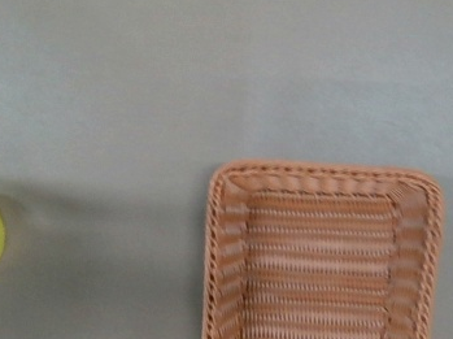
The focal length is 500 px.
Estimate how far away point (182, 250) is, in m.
0.580
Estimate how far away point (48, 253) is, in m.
0.586
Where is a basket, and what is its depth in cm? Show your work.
Location: (323, 250)
Endpoints: (205, 309), (428, 323)
Apparent span = √((428 - 205)² + (323 - 309)²) = 223 px
Actual span ≈ 23.8 cm
Distance = focal length · actual span / apparent span = 500 · 23.8 / 223 = 53.4 cm
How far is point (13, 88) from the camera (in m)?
0.562
